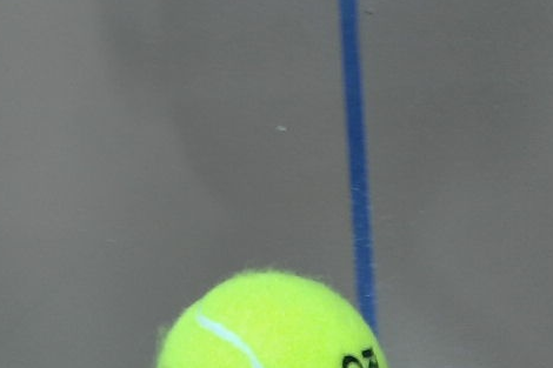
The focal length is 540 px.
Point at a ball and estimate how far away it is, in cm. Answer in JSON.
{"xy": [271, 329], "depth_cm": 14.1}
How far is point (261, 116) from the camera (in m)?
0.31
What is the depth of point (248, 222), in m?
0.31
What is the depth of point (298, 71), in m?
0.30
